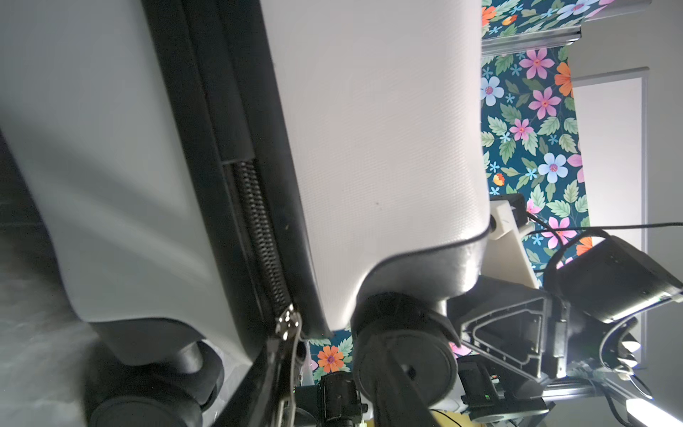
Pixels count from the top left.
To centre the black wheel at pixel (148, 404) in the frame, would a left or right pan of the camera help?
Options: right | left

left

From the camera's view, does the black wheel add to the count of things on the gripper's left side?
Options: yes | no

yes

